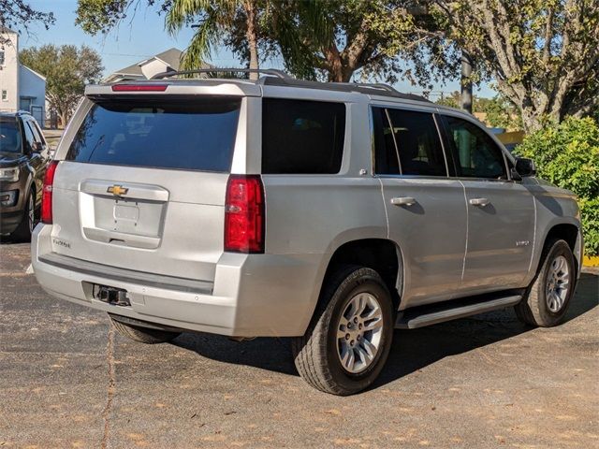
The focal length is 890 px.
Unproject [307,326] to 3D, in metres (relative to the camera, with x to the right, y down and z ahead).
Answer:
(0.05, 0.62, 5.36)

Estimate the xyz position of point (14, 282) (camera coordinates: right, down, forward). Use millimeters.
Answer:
(-2930, 601, 9117)

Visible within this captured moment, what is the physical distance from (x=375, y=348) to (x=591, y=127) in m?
7.35

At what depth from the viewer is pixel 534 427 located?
17.0 ft

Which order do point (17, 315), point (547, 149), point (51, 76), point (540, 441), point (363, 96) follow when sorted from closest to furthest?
point (540, 441)
point (363, 96)
point (17, 315)
point (547, 149)
point (51, 76)

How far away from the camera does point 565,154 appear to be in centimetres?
1160

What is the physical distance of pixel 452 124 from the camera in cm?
686

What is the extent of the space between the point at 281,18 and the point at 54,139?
108 ft

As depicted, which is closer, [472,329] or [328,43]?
[472,329]

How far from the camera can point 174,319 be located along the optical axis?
513cm

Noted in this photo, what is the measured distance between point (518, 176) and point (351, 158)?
2.21 meters

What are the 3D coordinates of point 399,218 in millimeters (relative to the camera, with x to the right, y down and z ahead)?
(664, -41, 5906)

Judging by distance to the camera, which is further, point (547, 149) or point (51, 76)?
point (51, 76)

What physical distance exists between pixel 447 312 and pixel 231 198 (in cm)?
217

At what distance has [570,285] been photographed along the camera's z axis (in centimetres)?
814

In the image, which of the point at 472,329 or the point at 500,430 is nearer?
the point at 500,430

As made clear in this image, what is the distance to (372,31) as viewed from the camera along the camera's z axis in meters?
20.5

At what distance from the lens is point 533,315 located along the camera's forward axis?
25.5ft

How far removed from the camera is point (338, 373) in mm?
5551

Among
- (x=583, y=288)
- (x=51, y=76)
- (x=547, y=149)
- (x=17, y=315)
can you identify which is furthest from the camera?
(x=51, y=76)

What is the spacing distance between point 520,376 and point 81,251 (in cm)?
317

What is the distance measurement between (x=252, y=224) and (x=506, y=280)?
2.97 meters

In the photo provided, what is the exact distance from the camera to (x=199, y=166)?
520 cm
